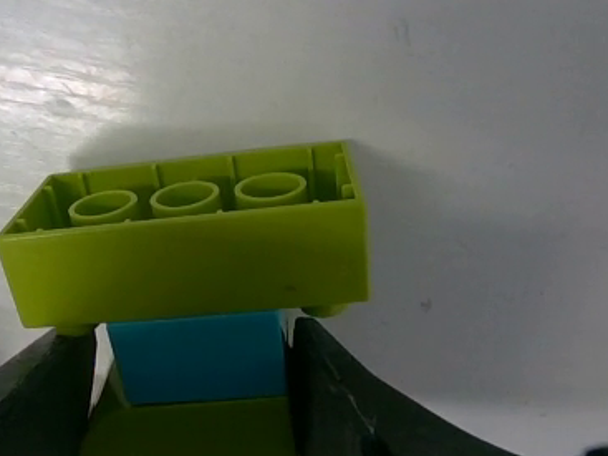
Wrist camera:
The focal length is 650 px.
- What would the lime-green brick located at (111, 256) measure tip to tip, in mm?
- 64 mm
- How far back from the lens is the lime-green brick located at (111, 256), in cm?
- 11.5 cm
